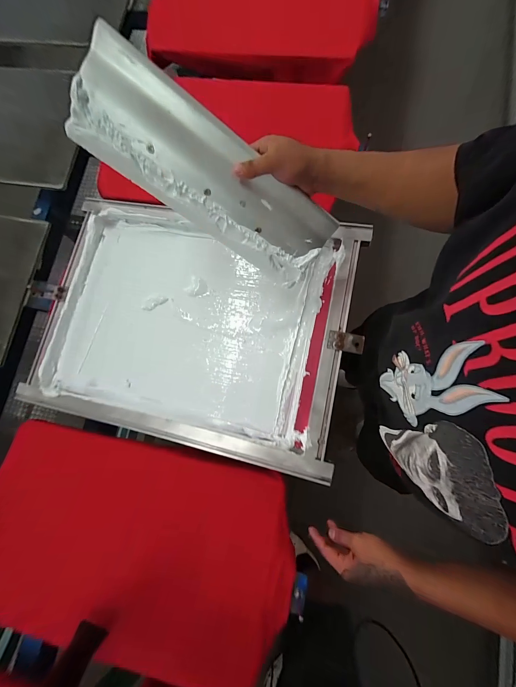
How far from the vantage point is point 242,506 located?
32.44 inches

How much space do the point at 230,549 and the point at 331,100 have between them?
1.28 meters

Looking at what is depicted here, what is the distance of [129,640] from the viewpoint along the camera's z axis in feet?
1.79

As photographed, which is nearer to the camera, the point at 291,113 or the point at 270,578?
the point at 270,578

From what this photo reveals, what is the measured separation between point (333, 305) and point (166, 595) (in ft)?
2.43

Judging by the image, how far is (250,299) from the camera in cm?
62.4

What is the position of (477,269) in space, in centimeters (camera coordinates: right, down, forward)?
(17.7, -6.0, 22.4)

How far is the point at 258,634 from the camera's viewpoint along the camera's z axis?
56.2 cm

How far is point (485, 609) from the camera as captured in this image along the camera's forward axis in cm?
34.7

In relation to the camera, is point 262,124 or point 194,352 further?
point 262,124

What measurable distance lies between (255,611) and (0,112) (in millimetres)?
1446

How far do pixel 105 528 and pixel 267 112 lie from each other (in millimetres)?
1287

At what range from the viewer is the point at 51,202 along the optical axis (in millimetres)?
802

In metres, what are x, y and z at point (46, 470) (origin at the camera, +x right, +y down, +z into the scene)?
(-0.622, 0.376, 0.819)

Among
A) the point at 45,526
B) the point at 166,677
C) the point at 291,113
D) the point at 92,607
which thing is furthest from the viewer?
the point at 291,113

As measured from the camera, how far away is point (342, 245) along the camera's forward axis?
594mm

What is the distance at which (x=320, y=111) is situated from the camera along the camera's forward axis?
2.774 feet

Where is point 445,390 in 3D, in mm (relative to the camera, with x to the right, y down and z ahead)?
(186, 47, 276)

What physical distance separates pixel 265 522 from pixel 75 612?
44.8 centimetres

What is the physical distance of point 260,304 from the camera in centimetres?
62.0

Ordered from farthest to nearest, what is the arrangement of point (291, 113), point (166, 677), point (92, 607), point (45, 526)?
point (291, 113) → point (45, 526) → point (92, 607) → point (166, 677)

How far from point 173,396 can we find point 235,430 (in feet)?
0.51

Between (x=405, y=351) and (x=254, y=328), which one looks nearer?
(x=405, y=351)
